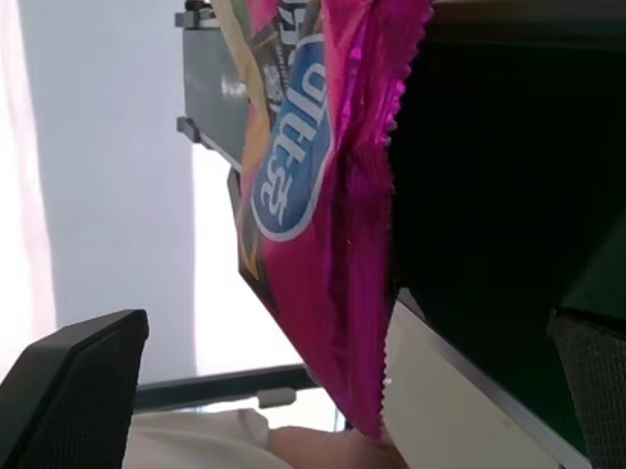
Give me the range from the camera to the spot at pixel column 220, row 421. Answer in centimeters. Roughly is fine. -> 70
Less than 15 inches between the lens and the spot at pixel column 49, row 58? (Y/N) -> N.
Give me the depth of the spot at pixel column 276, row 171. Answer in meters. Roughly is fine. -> 0.14
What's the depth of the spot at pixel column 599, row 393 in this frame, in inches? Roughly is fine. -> 3
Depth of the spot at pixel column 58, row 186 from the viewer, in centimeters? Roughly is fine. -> 87
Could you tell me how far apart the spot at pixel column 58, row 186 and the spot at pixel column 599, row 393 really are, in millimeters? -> 889
